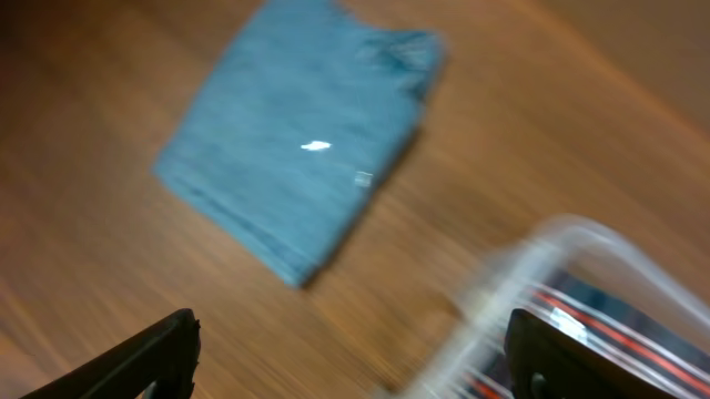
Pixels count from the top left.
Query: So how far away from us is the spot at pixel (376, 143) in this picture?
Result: 0.306 m
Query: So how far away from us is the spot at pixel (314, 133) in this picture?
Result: 0.307 m
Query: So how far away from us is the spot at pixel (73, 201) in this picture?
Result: 0.350 m
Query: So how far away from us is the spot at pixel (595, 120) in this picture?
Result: 0.349 m
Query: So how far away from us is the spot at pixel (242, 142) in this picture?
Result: 0.308 m
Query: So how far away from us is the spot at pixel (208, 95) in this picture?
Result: 0.314 m
